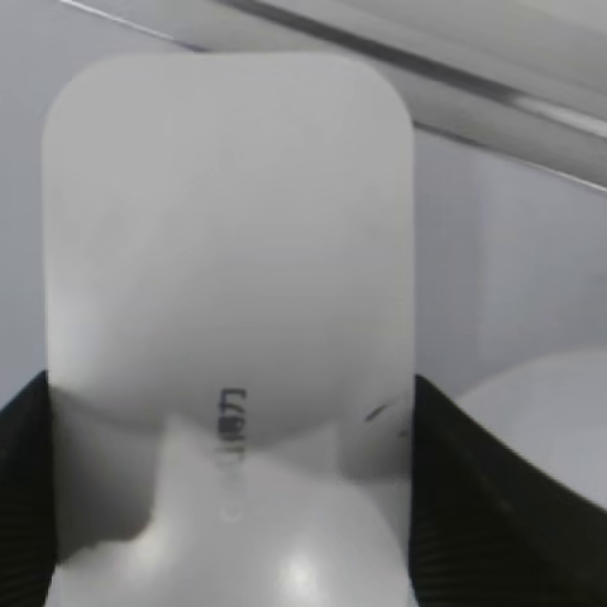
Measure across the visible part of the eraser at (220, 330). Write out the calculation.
Actual size ≈ 6.0 cm
Edges: (47, 330), (414, 330)
Size in pixels = 414 - 47 = 367 px
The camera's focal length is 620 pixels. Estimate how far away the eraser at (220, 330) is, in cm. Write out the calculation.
Depth = focal length × actual size / size in pixels = 620 × 6.0 / 367 = 10.1 cm
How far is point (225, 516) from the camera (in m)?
0.106
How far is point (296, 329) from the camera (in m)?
0.100
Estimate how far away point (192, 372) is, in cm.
10.1
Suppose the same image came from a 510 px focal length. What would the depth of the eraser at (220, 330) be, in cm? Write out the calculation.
Depth = focal length × actual size / size in pixels = 510 × 6.0 / 367 = 8.3 cm
